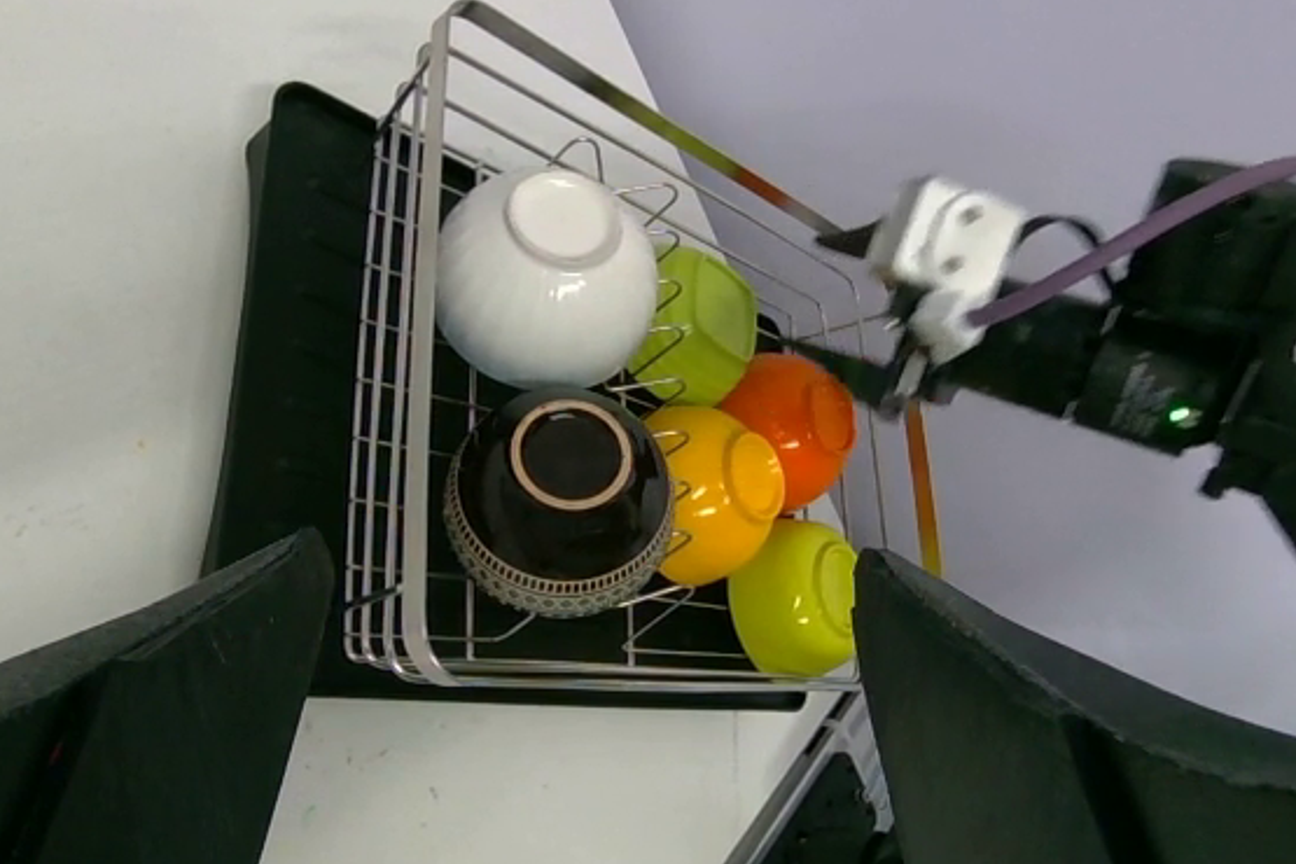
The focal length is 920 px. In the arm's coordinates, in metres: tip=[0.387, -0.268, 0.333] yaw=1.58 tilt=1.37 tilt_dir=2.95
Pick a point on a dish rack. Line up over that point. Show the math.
Dish rack: at (645, 645)
Spot straight below the gripper: (49, 718)
Gap right in the image ≈ 0.278 m
Gap up in the image ≈ 0.064 m
Image right, in the arm's axes = (cos(yaw), sin(yaw)) = (cos(1.58), sin(1.58)) = (-0.009, 1.000)
Image up, in the arm's axes = (-sin(yaw), cos(yaw)) = (-1.000, -0.009)
Move = gap right * image right + gap up * image up = 0.278 * (-0.009, 1.000) + 0.064 * (-1.000, -0.009) = (-0.067, 0.277) m
Target = tip + move = (0.387, -0.268) + (-0.067, 0.277) = (0.320, 0.009) m
Distance to move = sqrt((-0.067)^2 + 0.277^2) = 0.285 m
Lined up before the move (within 0.02 m)? 0.285 >= 0.02, so no
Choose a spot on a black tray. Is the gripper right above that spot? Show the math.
Black tray: at (288, 447)
Spot straight below the gripper: (49, 718)
Gap right in the image ≈ 0.059 m
Gap up in the image ≈ 0.122 m
Image right, in the arm's axes = (cos(yaw), sin(yaw)) = (cos(1.58), sin(1.58)) = (-0.009, 1.000)
Image up, in the arm's axes = (-sin(yaw), cos(yaw)) = (-1.000, -0.009)
Move = gap right * image right + gap up * image up = 0.059 * (-0.009, 1.000) + 0.122 * (-1.000, -0.009) = (-0.123, 0.058) m
Target = tip + move = (0.387, -0.268) + (-0.123, 0.058) = (0.264, -0.210) m
Distance to move = sqrt((-0.123)^2 + 0.058^2) = 0.136 m
Lined up (within 0.02 m)? 0.136 >= 0.02, so no
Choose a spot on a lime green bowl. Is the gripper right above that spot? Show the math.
Lime green bowl: at (692, 356)
Spot straight below the gripper: (49, 718)
Gap right in the image ≈ 0.264 m
Gap up in the image ≈ 0.228 m
Image right, in the arm's axes = (cos(yaw), sin(yaw)) = (cos(1.58), sin(1.58)) = (-0.009, 1.000)
Image up, in the arm's axes = (-sin(yaw), cos(yaw)) = (-1.000, -0.009)
Move = gap right * image right + gap up * image up = 0.264 * (-0.009, 1.000) + 0.228 * (-1.000, -0.009) = (-0.230, 0.262) m
Target = tip + move = (0.387, -0.268) + (-0.230, 0.262) = (0.157, -0.006) m
Distance to move = sqrt((-0.230)^2 + 0.262^2) = 0.349 m
Lined up (within 0.02 m)? 0.349 >= 0.02, so no
